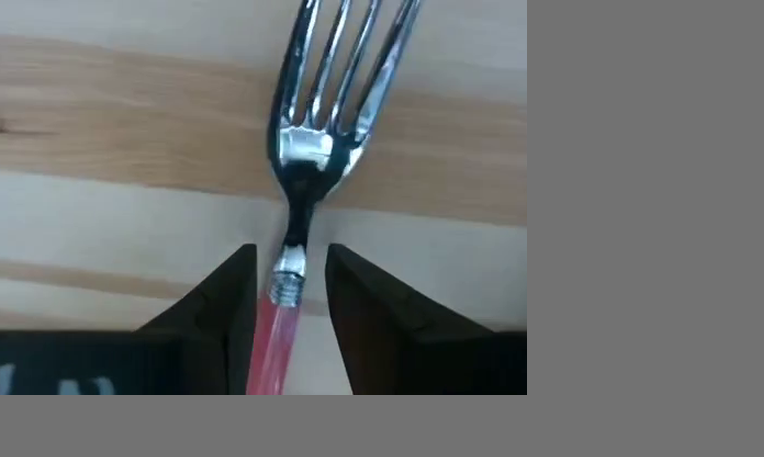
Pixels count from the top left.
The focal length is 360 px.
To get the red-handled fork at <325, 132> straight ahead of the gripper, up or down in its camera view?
up
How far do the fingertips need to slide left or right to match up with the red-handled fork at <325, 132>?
7 millimeters to the right
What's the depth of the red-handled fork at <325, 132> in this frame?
roughly 92 millimeters
